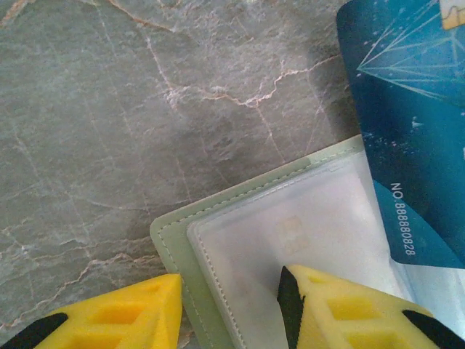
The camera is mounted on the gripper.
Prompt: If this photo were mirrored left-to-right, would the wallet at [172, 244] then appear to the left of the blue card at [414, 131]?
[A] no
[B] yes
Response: [A]

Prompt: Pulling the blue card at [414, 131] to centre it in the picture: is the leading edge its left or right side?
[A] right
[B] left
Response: [B]

